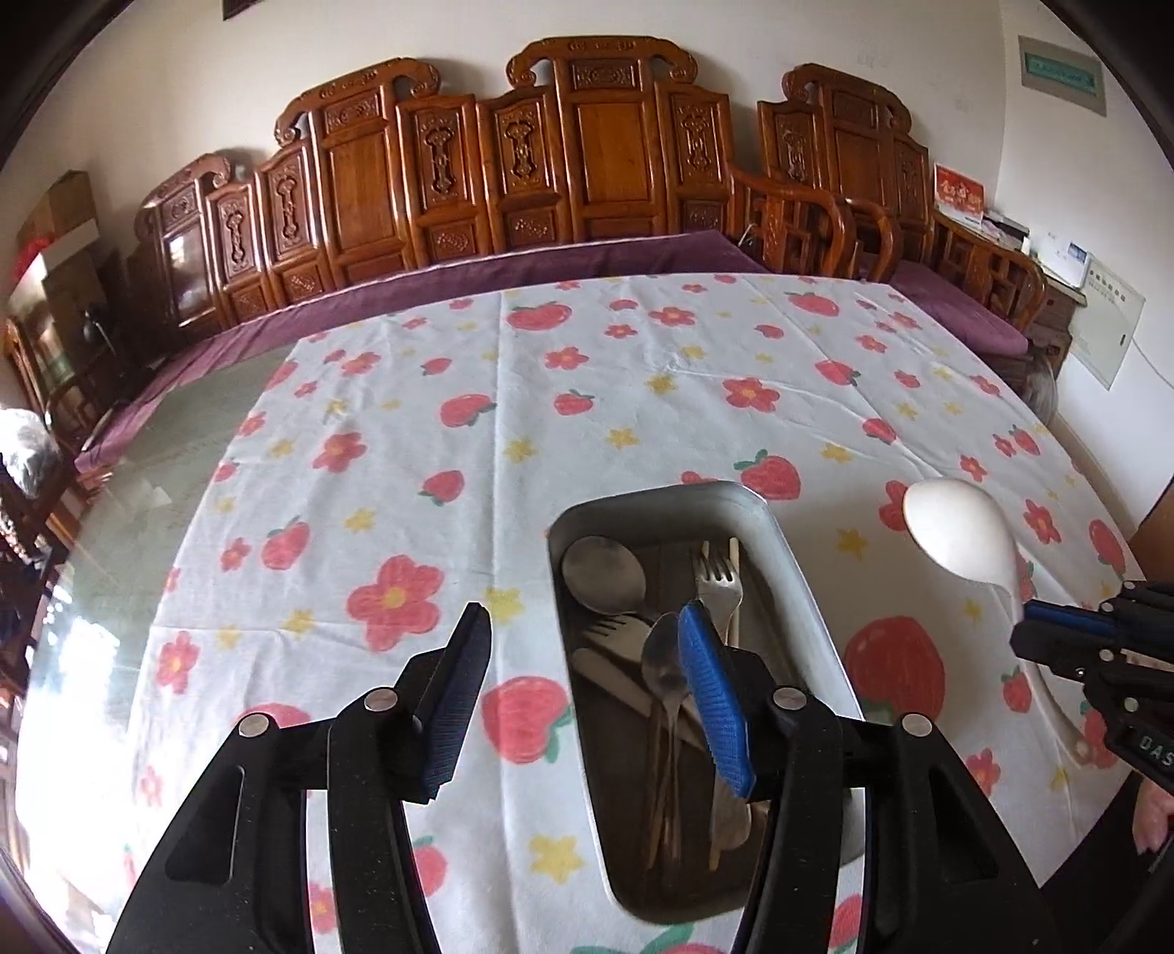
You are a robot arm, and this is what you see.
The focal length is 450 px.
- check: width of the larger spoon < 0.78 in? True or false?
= False.
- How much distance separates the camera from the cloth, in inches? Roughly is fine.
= 17
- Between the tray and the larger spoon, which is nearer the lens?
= tray
